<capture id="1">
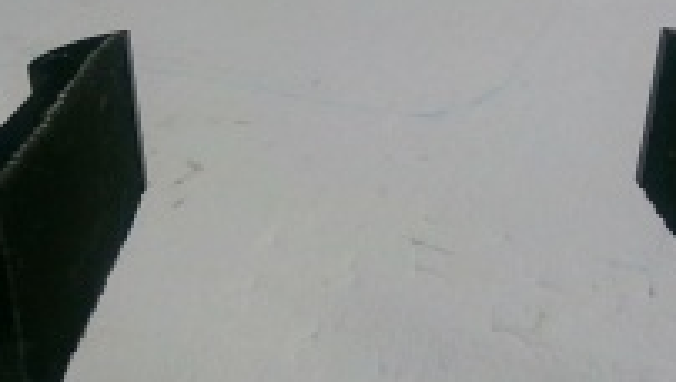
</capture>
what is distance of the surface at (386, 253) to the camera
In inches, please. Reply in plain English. Along the camera's viewing axis, the surface at (386, 253) is 8.5 inches out.
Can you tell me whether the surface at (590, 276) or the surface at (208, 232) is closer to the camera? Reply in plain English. Of the surface at (590, 276) and the surface at (208, 232), the lower depth value goes to the surface at (590, 276).
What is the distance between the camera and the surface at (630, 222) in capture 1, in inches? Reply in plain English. The distance from the camera to the surface at (630, 222) in capture 1 is 8.3 inches.
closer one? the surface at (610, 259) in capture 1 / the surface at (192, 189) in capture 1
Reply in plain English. Of the surface at (610, 259) in capture 1 and the surface at (192, 189) in capture 1, the camera is closer to the surface at (610, 259) in capture 1.
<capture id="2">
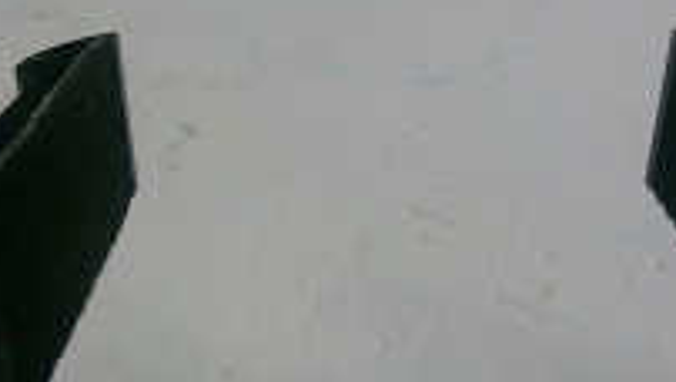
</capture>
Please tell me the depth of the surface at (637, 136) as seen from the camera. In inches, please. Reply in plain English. The surface at (637, 136) has a depth from the camera of 9.0 inches.
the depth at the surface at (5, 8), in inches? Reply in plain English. In this image, the depth of the surface at (5, 8) is roughly 14.6 inches.
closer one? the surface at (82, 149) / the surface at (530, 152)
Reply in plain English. From the camera's viewpoint, the closer of the surface at (82, 149) and the surface at (530, 152) is the surface at (82, 149).
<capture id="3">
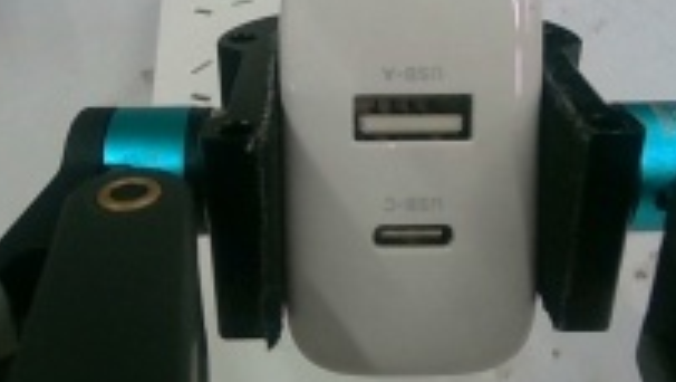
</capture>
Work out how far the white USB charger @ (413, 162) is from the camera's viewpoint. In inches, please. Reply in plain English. The photo places the white USB charger @ (413, 162) at a depth of 3.7 inches.
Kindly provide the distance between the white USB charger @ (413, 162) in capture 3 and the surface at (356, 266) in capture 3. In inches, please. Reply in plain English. The straight-line distance between the white USB charger @ (413, 162) in capture 3 and the surface at (356, 266) in capture 3 is 0.6 inches.
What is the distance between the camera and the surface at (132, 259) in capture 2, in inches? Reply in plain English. The surface at (132, 259) in capture 2 has a depth from the camera of 8.3 inches.
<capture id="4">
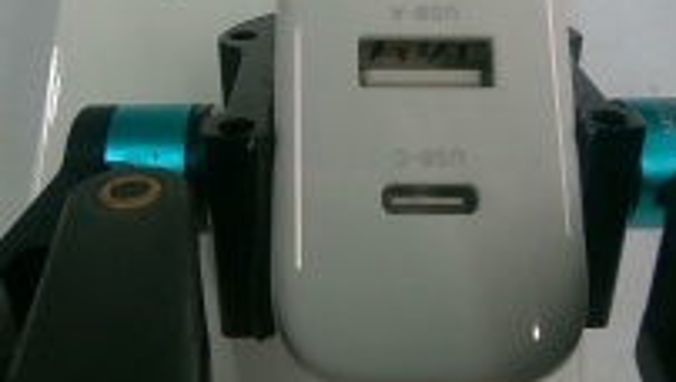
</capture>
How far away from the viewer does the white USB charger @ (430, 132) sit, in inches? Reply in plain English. Measured from the camera, the white USB charger @ (430, 132) is 3.1 inches away.
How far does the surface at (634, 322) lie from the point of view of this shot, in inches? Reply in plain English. From where the picture was taken, the surface at (634, 322) is about 5.4 inches away.
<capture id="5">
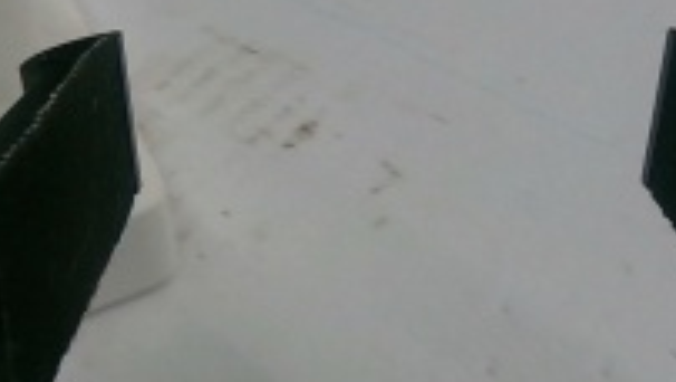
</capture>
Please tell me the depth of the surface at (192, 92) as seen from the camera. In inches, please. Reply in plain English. The surface at (192, 92) sits 9.9 inches from the camera.
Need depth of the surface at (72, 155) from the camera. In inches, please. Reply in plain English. The camera is separated from the surface at (72, 155) by 3.4 inches.
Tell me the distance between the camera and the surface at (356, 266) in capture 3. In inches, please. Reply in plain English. The distance between the lens and the surface at (356, 266) in capture 3 is 3.8 inches.
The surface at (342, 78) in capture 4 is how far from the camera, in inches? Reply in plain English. The depth of the surface at (342, 78) in capture 4 is 3.2 inches.
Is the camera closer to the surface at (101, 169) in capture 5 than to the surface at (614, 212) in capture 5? yes
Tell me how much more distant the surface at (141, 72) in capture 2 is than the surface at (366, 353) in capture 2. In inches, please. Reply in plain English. Compared with the surface at (366, 353) in capture 2, the surface at (141, 72) in capture 2 is farther from the lens by 4.8 inches.
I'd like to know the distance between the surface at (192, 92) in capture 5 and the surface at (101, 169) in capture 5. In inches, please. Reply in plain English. Straight-line distance, the surface at (192, 92) in capture 5 to the surface at (101, 169) in capture 5: 6.3 inches.
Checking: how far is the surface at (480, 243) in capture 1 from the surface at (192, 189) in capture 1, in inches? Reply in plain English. The distance from the surface at (480, 243) in capture 1 to the surface at (192, 189) in capture 1 is 4.0 inches.
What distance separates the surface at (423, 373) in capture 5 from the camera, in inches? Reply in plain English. Judging by eye, the surface at (423, 373) in capture 5 is 7.2 inches from the camera.
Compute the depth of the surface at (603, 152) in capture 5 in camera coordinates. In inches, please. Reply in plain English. Looking through the camera, the surface at (603, 152) in capture 5 is about 9.4 inches away.
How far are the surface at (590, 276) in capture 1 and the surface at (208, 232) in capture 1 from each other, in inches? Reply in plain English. As the crow flies, the surface at (590, 276) in capture 1 to the surface at (208, 232) in capture 1 is 4.5 inches.
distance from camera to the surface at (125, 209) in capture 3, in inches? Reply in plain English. The camera's distance to the surface at (125, 209) in capture 3 comes out to 2.9 inches.
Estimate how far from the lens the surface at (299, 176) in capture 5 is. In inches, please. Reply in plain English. The range from the camera to the surface at (299, 176) in capture 5 is 8.9 inches.
